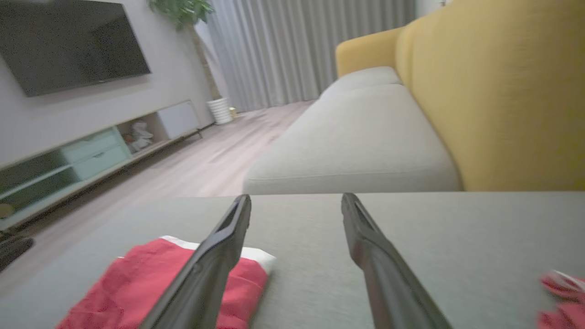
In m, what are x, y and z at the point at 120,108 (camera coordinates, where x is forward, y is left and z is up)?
(2.308, 1.801, 0.770)

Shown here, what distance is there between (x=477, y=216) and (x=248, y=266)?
0.29m

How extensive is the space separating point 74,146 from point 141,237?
1989mm

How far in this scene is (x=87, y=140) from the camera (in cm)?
181.9

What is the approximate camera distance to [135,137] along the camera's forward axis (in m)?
2.33

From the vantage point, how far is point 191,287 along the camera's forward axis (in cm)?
6.5

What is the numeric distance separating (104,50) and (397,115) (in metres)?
2.80

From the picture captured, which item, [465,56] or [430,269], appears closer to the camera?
[430,269]

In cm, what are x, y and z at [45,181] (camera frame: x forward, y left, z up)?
(164.8, 190.5, 0.6)

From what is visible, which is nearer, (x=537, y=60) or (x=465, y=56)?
(x=537, y=60)

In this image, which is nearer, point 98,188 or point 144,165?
point 98,188

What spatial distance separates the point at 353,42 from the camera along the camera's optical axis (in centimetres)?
243.7

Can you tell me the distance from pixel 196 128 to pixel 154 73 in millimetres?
803

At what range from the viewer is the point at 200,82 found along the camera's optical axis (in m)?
3.38

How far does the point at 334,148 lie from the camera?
2.044 ft

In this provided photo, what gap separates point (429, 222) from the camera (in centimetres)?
28.5

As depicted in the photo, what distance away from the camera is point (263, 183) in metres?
0.63

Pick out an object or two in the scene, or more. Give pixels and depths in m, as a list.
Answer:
- garment (136, 283): 0.231 m
